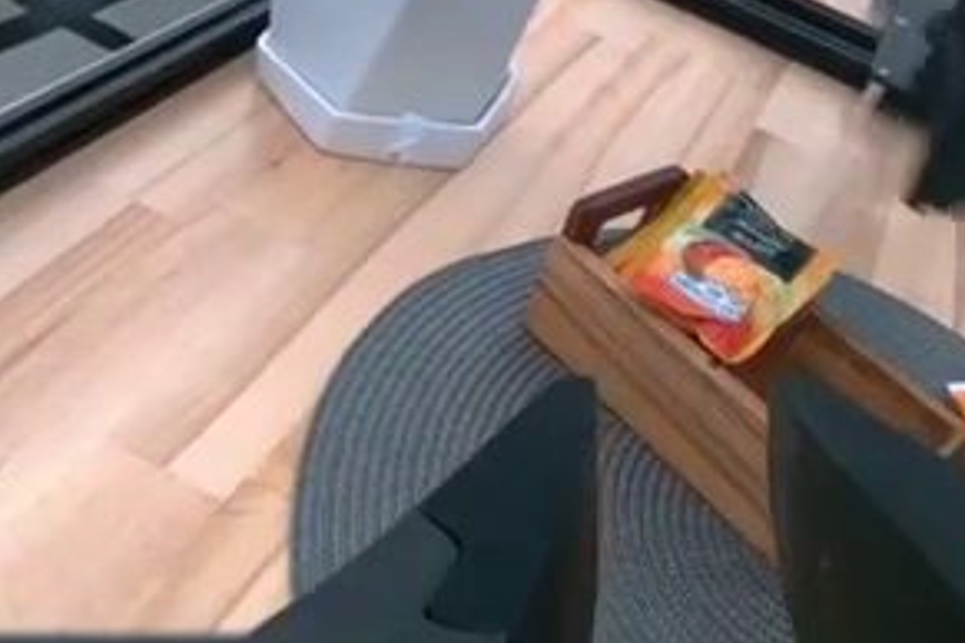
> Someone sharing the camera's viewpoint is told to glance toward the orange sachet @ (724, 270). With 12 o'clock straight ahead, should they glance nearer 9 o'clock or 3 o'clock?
3 o'clock
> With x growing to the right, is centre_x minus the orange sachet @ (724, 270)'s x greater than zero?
no
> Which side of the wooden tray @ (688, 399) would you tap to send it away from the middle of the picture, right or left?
left
